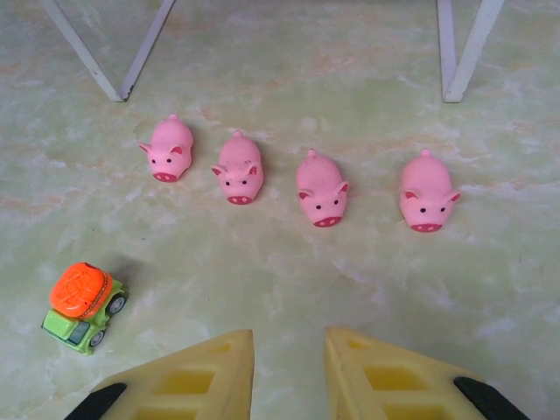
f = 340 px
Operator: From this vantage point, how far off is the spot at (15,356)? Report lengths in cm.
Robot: 21.3 centimetres
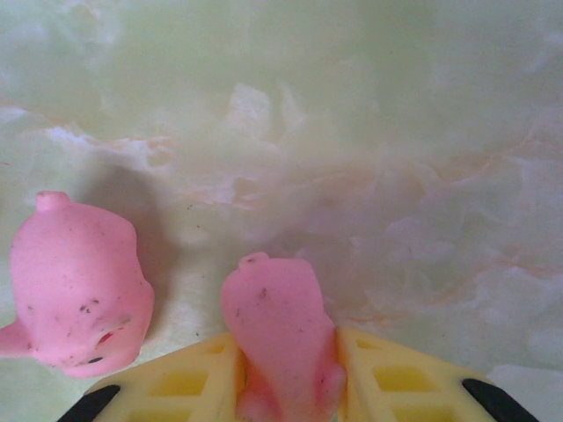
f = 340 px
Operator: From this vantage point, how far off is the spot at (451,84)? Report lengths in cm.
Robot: 10.2 centimetres
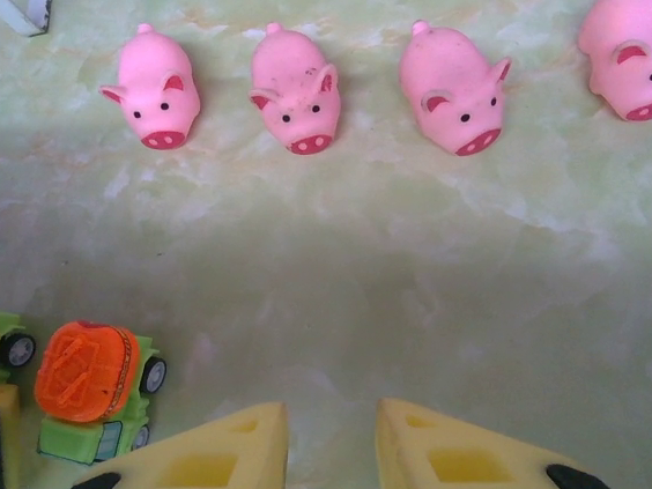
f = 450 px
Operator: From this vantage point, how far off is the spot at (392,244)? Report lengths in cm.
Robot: 16.6 centimetres
